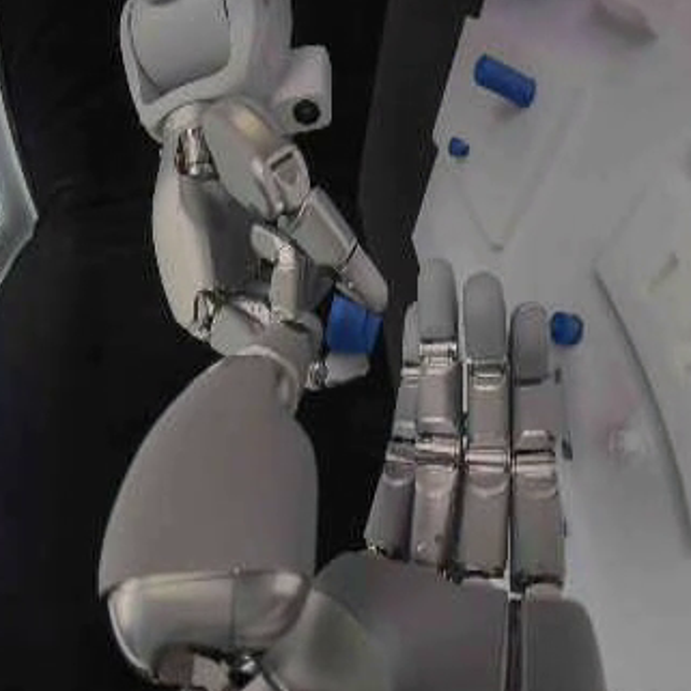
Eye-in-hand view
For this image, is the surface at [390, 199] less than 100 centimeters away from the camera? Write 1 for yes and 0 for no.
1
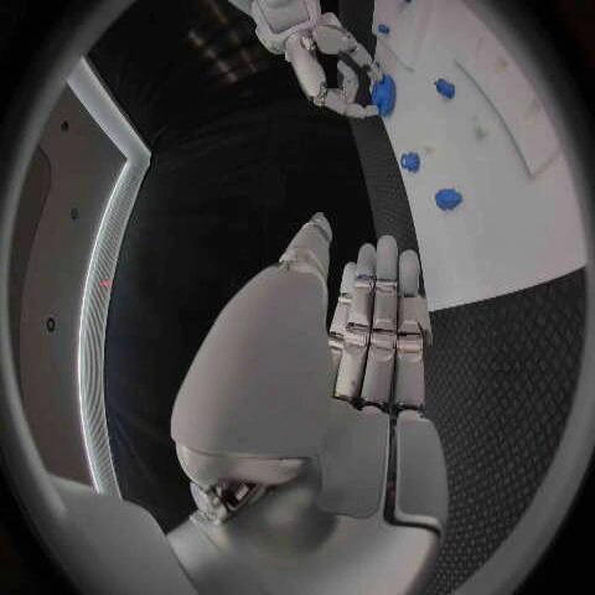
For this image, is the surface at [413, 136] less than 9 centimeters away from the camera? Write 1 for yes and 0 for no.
0
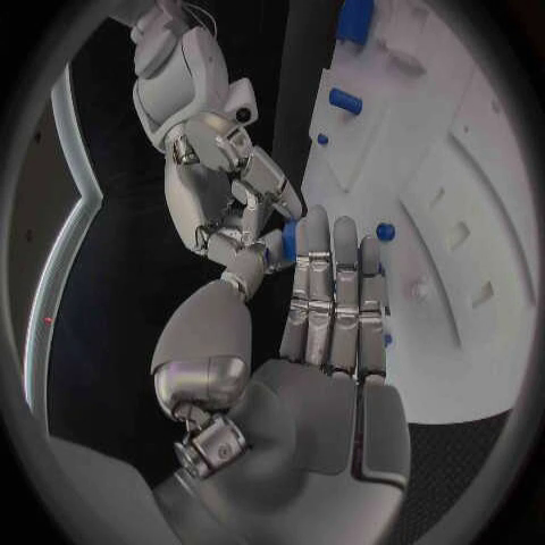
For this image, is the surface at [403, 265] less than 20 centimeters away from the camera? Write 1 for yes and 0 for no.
1
